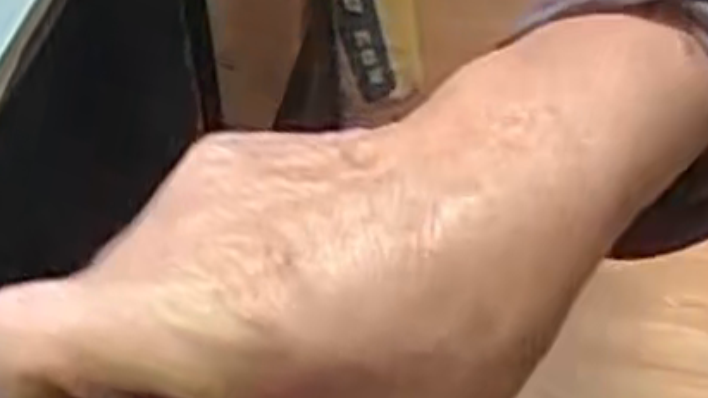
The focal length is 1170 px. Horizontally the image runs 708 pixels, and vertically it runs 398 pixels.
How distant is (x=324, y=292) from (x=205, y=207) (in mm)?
34

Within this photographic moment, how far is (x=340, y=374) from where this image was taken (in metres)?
0.226

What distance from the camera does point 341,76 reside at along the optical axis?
151.2 centimetres

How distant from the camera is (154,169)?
3.485 ft

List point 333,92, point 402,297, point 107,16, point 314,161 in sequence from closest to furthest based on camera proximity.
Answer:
point 402,297, point 314,161, point 107,16, point 333,92

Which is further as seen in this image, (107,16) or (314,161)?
(107,16)

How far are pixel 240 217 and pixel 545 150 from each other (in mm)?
66

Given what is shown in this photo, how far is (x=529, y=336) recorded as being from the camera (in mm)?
240

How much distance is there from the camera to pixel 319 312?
0.732 ft

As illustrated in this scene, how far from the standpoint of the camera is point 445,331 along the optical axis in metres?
0.231

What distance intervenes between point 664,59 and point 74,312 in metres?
0.142

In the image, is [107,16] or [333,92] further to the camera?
[333,92]

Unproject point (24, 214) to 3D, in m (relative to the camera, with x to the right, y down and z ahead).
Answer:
(-0.323, 0.015, 1.145)

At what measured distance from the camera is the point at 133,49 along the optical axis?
3.091ft

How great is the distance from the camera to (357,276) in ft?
0.744

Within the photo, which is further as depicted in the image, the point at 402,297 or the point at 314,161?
the point at 314,161

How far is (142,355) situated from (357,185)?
59mm

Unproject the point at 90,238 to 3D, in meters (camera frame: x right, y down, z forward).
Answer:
(-0.262, 0.039, 1.164)

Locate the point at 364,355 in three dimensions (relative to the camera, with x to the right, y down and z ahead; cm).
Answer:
(0.2, 3.0, 22.6)

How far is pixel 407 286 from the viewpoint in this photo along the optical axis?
22.9 cm

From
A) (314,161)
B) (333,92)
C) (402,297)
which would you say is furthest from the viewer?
(333,92)

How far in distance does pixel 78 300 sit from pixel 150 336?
0.056 ft
